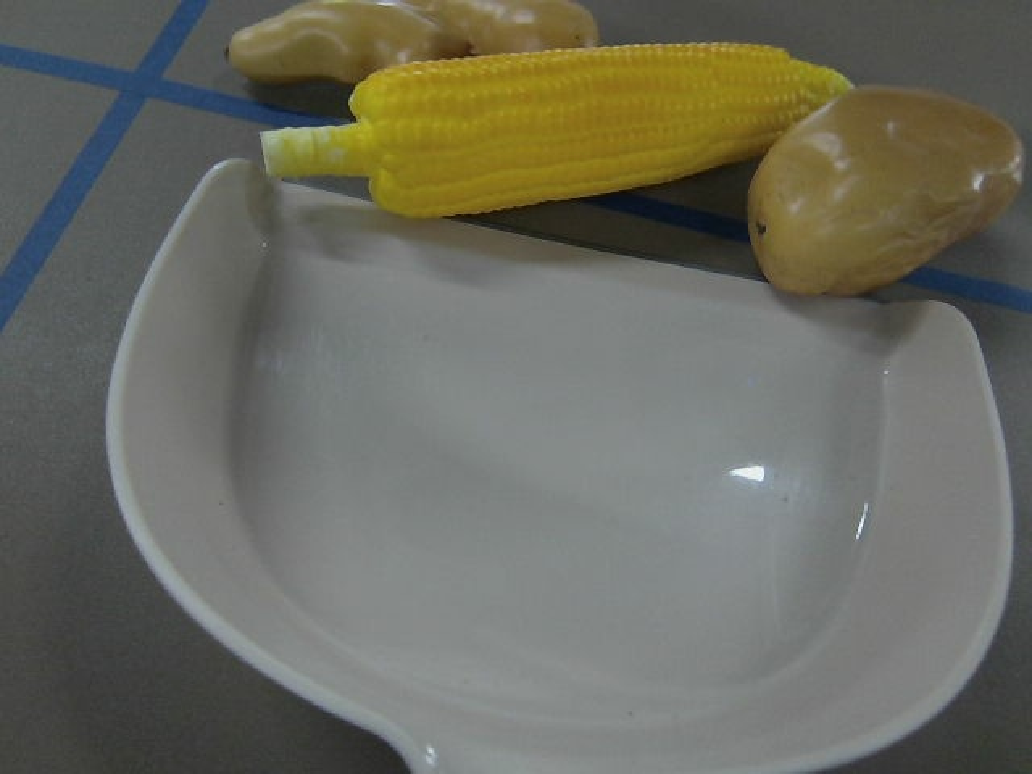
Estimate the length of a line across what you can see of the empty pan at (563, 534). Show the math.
Physical size ≈ 23.3 cm
Edge pixels: (107, 421), (1004, 604)
Size in pixels = √((1004 - 107)² + (604 - 421)²) = 915 px
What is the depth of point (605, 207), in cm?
27.0
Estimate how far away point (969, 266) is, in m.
0.274
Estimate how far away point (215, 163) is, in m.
0.263
